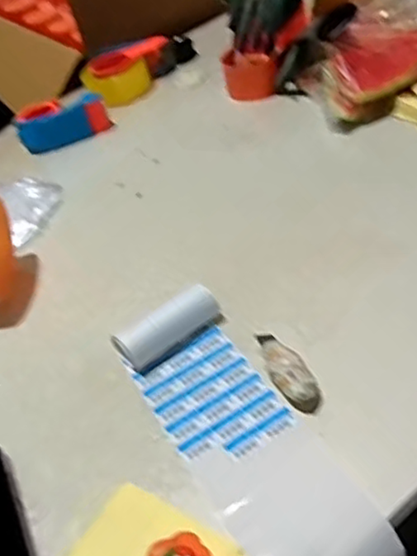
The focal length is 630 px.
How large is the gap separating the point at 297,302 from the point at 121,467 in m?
0.256

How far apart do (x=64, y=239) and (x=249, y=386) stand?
38.1cm

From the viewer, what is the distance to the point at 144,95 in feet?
3.864

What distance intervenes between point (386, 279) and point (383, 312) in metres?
0.046

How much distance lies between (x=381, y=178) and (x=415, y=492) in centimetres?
42.8

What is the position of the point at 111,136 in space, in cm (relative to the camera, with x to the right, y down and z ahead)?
(-16.2, -23.5, 105.5)

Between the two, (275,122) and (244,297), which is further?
(275,122)

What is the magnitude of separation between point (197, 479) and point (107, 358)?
191mm

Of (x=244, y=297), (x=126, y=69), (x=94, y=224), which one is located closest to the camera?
(x=244, y=297)

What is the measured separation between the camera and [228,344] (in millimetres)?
672

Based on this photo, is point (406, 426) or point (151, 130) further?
point (151, 130)

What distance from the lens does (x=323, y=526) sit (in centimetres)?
50.7

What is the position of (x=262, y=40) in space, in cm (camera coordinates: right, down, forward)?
(8.8, -38.9, 103.5)

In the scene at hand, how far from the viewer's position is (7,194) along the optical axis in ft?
3.078

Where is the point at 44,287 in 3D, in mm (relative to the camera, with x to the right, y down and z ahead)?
(-211, 13, 813)

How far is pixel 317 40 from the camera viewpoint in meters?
0.942

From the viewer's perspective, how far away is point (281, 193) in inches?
33.47

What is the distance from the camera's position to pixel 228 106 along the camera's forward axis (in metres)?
1.031

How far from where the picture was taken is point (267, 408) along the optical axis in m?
0.603

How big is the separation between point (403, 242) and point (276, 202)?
18.8 cm

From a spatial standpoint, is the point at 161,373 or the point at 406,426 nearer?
the point at 406,426

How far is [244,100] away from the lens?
106.3 cm

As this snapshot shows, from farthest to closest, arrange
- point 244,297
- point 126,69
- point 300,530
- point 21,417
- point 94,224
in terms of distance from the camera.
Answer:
point 126,69
point 94,224
point 244,297
point 21,417
point 300,530
